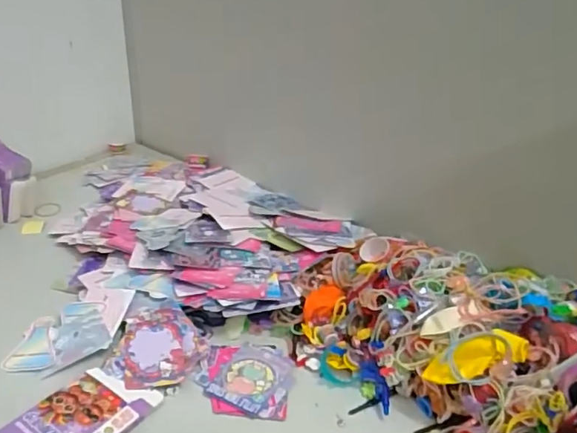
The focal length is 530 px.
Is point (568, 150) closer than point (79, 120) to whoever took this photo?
Yes

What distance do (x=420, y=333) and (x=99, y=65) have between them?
2.476ft

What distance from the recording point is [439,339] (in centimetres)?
53.3

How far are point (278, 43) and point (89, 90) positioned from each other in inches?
18.81

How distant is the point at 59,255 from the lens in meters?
0.729

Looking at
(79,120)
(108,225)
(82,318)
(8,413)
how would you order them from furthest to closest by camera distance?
(79,120), (108,225), (82,318), (8,413)

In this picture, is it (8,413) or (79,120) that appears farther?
(79,120)

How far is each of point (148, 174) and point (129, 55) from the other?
0.689 ft

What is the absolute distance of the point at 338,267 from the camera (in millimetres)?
660

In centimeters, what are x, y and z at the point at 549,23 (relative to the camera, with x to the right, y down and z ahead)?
(23.6, -17.6, 52.8)

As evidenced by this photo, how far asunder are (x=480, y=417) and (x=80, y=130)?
960 mm

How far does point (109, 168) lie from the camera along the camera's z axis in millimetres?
982

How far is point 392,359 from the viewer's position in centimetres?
54.1

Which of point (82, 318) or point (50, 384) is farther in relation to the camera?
point (82, 318)

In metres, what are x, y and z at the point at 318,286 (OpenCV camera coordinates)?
(0.033, 0.082, 0.624)

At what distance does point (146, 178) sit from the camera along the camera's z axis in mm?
913

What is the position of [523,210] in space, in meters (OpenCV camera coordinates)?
(0.293, -0.006, 0.711)

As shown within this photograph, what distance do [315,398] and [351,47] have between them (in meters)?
0.446

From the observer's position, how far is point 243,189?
910 millimetres

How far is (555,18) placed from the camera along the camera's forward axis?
524 millimetres

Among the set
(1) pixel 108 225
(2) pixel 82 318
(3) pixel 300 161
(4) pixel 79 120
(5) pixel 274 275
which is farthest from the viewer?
(4) pixel 79 120

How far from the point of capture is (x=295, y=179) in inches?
39.51

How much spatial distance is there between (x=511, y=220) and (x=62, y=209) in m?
0.671
